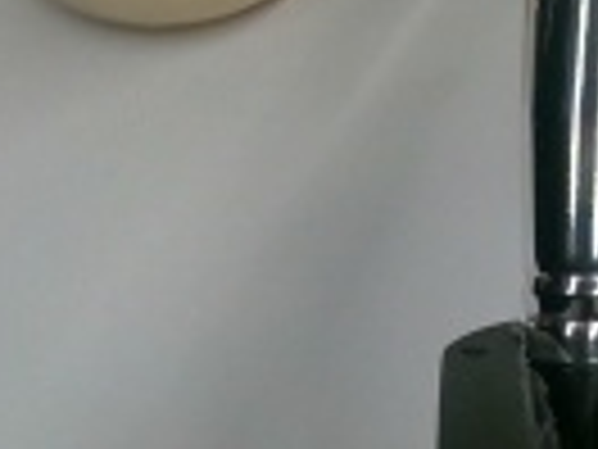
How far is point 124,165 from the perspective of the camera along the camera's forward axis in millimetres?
291

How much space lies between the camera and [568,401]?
83 mm

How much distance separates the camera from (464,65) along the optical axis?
0.295m

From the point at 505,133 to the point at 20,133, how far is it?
0.137 m

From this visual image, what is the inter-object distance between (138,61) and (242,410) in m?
0.121

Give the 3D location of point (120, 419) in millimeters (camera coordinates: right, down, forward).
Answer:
(-42, 47, 246)

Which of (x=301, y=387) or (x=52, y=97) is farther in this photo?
(x=52, y=97)

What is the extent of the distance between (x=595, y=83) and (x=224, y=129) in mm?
215

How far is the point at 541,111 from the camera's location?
0.285 feet

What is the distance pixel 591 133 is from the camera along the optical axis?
0.277 feet

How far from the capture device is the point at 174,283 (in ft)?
0.874

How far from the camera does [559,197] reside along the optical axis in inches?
3.37

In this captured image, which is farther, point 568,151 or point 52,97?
point 52,97

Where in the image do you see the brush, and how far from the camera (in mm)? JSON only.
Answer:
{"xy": [591, 92], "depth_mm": 84}

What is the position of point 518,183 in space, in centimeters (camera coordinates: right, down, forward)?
(6.1, -1.1, 26.8)

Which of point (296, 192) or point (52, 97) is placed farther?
point (52, 97)

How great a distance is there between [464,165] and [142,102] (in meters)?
0.095

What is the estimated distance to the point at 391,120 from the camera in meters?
0.287
